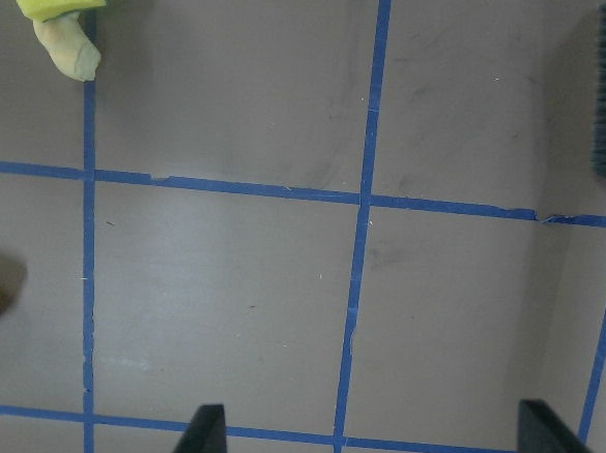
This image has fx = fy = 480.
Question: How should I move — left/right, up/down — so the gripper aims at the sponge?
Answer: Left: 22.9 centimetres and up: 20.9 centimetres.

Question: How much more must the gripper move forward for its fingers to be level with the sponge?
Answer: ~20.9 centimetres.

